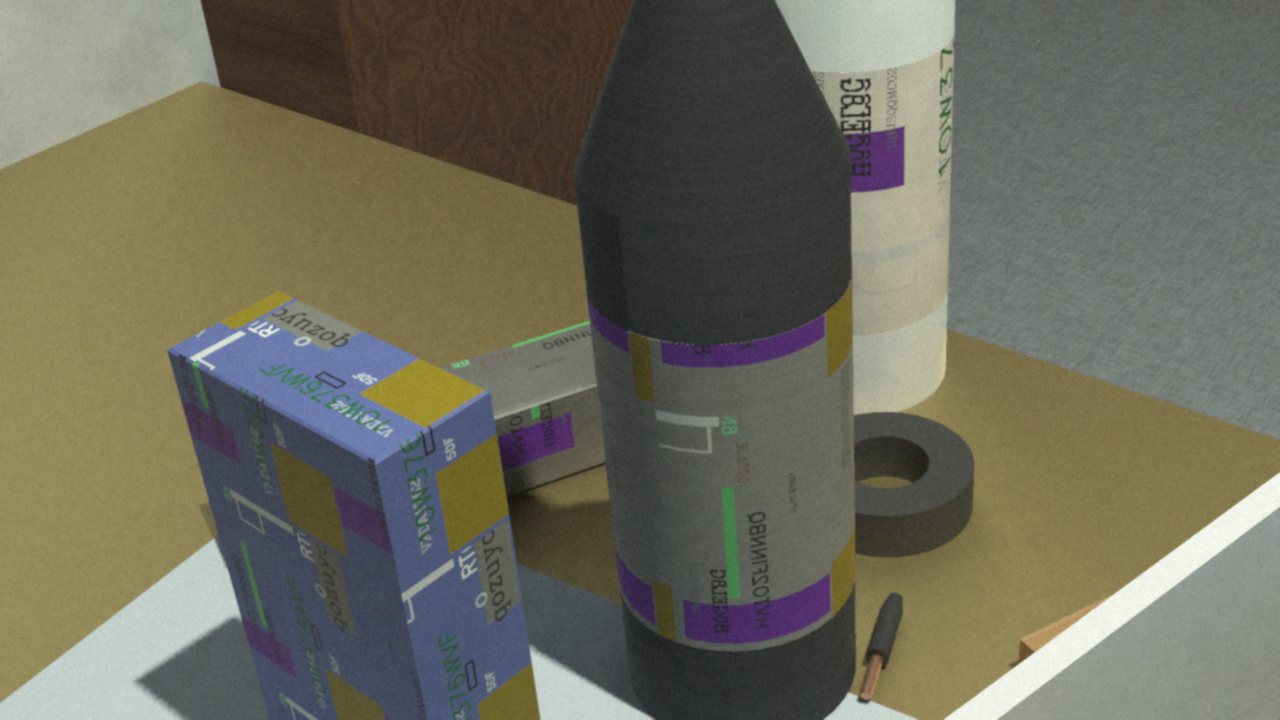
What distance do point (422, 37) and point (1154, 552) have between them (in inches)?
52.80

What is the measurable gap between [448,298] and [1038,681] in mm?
509

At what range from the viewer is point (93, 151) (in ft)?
3.109

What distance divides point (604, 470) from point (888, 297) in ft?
0.426

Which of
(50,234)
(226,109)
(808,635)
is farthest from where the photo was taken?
(226,109)

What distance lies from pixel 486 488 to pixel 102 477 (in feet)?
0.992

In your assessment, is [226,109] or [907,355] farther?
[226,109]

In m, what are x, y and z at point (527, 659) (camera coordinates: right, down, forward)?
(-0.032, 0.085, 0.469)

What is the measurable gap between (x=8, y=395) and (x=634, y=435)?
38.3cm

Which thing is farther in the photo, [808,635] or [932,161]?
[932,161]

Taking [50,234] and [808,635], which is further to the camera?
[50,234]

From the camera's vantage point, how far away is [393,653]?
17.29 inches

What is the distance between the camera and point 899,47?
1.917 ft

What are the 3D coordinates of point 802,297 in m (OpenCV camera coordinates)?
(0.043, -0.017, 0.441)

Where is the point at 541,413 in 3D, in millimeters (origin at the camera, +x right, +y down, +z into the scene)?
(-37, 20, 628)

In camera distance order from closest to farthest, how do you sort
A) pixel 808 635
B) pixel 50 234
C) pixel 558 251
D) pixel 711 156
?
pixel 711 156
pixel 808 635
pixel 558 251
pixel 50 234

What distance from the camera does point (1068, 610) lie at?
22.18 inches

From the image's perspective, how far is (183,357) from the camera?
0.446 m

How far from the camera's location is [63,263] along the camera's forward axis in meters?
0.835

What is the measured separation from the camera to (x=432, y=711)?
17.49 inches

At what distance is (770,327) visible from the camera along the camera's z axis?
1.444 ft

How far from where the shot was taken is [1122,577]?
575 mm

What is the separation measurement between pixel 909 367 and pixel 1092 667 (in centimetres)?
35.6
